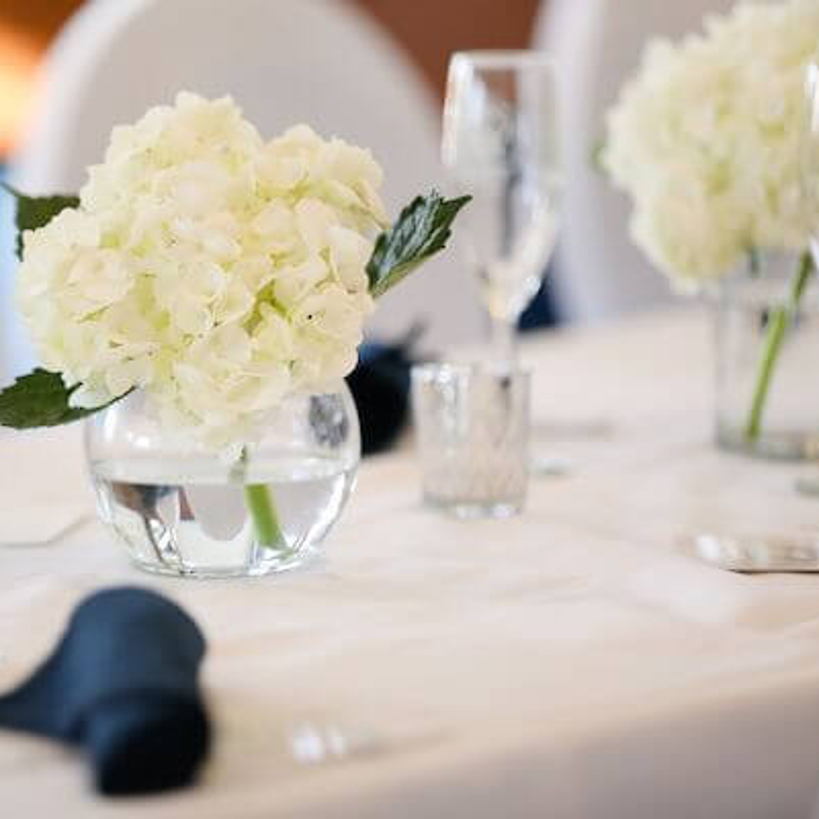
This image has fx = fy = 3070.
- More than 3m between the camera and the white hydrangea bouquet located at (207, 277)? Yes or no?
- no
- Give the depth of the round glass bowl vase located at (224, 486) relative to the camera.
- 1.33m
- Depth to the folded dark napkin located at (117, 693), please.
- 1.06m
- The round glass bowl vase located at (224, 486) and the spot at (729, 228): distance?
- 0.44m
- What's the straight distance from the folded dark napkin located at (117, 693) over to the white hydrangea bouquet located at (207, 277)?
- 0.27m
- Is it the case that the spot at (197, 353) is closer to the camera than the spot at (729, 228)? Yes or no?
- yes
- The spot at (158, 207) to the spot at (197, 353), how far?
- 0.06m
